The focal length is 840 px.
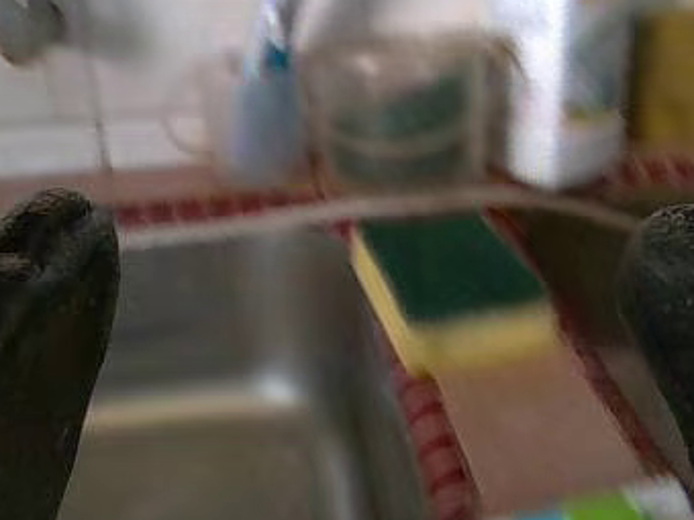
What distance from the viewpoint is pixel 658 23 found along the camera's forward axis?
0.539 meters

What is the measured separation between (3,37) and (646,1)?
41.8 cm

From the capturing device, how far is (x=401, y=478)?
357 millimetres

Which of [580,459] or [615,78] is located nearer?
[580,459]

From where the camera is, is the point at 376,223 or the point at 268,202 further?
the point at 268,202

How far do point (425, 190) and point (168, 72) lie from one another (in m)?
0.201

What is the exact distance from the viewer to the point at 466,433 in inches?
12.73

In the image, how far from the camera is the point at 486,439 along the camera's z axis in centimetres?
32.0

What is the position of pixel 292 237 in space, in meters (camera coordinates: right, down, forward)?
(-0.033, -0.015, 0.500)

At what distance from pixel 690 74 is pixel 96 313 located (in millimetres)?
544

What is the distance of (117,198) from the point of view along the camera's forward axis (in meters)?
0.533

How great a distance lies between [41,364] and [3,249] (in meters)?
0.013

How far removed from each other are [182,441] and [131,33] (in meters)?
0.273

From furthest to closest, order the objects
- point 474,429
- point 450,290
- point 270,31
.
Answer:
point 270,31, point 450,290, point 474,429

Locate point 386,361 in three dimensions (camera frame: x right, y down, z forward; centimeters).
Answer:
(1.7, 4.4, 37.5)

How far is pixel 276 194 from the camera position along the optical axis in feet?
1.720

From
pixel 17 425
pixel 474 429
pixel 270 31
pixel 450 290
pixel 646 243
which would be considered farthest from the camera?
pixel 270 31

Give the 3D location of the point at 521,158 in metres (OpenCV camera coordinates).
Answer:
(0.107, -0.064, 0.509)

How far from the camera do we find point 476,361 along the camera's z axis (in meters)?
0.359

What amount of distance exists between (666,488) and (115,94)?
0.420 metres

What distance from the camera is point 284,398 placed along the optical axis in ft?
1.824

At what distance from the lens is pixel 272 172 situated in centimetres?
52.3

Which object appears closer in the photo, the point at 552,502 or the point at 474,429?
the point at 552,502
